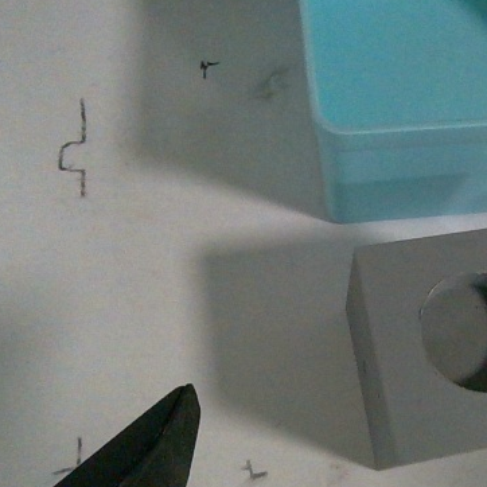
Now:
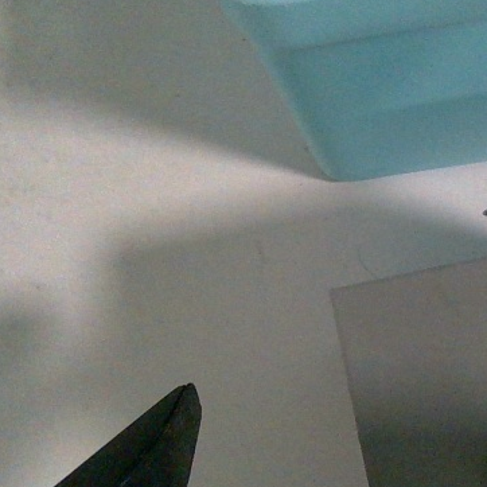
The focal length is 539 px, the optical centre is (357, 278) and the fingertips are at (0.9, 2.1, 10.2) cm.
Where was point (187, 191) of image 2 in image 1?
[248, 223]
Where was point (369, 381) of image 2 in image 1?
[369, 283]
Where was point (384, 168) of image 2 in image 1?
[365, 217]
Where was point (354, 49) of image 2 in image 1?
[368, 153]
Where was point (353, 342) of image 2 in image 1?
[363, 268]
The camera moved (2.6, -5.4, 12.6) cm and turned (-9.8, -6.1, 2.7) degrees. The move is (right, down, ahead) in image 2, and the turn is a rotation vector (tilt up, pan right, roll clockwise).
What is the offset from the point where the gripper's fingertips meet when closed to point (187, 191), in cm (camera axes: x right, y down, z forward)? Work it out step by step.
Match in image 1: (248, 223)
Lens distortion: small
Without the rotation = (248, 223) rotated by (9.8, 6.1, -2.7) degrees = (300, 133)
Disparity in x = 300 - 187 = 113 px
Pixels from centre = 300 - 357 = -57 px
Depth = (focal length · move right - pixels from centre · move ahead) / disparity = (539 · 2.6 - (-57) · 12.6) / 113 = (1401.4 - (-718.2)) / 113 = 2119.6 / 113 = 18.8 cm
Right of the camera = (x - centre x) · depth / focal length = (187 - 357) · 18.8 / 539 = -5.9 cm
Down from the camera = (y - centre y) · depth / focal length = (191 - 278) · 18.8 / 539 = -3.0 cm
Offset = (right, down, depth) - fingertips = (-5.9, -3.0, 18.8) - (0.9, 2.1, 10.2) = (-6.8, -5.1, 8.6) cm
Between the fingers? no
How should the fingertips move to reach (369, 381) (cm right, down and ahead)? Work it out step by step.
Match in image 1: (369, 283)
Lens distortion: small
Without the rotation = (369, 283) rotated by (9.8, 6.1, -2.7) degrees = (425, 188)
Disparity in y = 188 - 381 = -193 px
Pixels from centre = 188 - 278 = -90 px
Depth = (focal length · move down - pixels from centre · move ahead) / disparity = (539 · (-5.4) - (-90) · 12.6) / (-193) = (-2910.6 - (-1134)) / (-193) = -1776.6 / (-193) = 9.2 cm
Right of the camera = (x - centre x) · depth / focal length = (369 - 357) · 9.2 / 539 = 0.2 cm
Down from the camera = (y - centre y) · depth / focal length = (381 - 278) · 9.2 / 539 = 1.8 cm
Offset = (right, down, depth) - fingertips = (0.2, 1.8, 9.2) - (0.9, 2.1, 10.2) = (-0.7, -0.3, -1.0) cm
Between the fingers? yes
